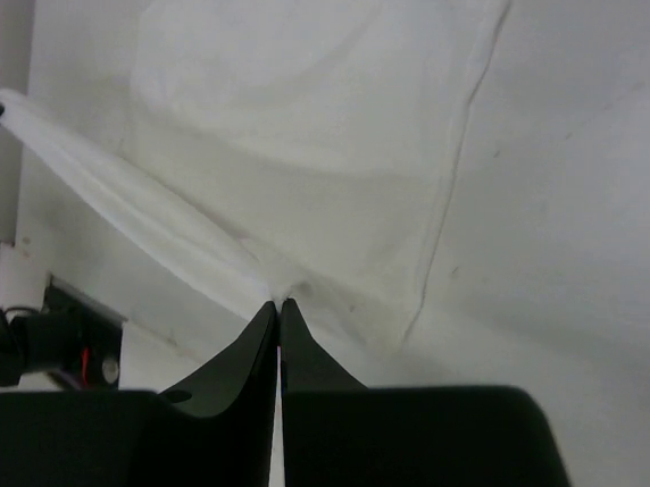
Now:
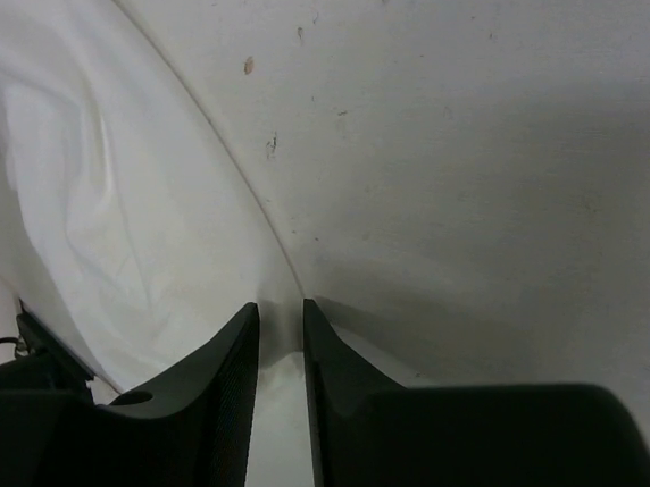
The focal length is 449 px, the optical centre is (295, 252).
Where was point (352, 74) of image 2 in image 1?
[360, 109]
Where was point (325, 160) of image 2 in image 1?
[341, 149]
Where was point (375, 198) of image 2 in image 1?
[364, 165]
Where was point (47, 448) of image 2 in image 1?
on the gripper
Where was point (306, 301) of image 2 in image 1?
on the gripper
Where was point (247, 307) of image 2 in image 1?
on the gripper
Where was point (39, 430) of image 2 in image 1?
on the gripper
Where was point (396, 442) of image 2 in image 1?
on the gripper
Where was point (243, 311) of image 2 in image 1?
on the gripper
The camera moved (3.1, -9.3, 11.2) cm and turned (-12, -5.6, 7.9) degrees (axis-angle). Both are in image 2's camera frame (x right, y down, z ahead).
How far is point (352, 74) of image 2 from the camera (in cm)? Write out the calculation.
Match in image 1: (360, 109)
Lens distortion: small
With the camera's turn undone = (360, 109) rotated by (12, 5.6, -7.9) degrees = (385, -20)
Parallax in y = -20 - 74 = -94 px
Pixels from centre = -20 - 252 = -272 px
Depth = (focal length × move down - pixels from centre × move ahead) / parallax = (449 × (-9.3) - (-272) × 11.2) / (-94) = (-4175.7 - (-3046.4)) / (-94) = -1129.3 / (-94) = 12.0 cm
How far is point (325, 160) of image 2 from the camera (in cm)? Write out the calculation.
Match in image 1: (341, 149)
Lens distortion: small
With the camera's turn undone = (341, 149) rotated by (12, 5.6, -7.9) degrees = (368, 32)
Parallax in y = 32 - 160 = -128 px
Pixels from centre = 32 - 252 = -220 px
Depth = (focal length × move down - pixels from centre × move ahead) / parallax = (449 × (-9.3) - (-220) × 11.2) / (-128) = (-4175.7 - (-2464)) / (-128) = -1711.7 / (-128) = 13.4 cm
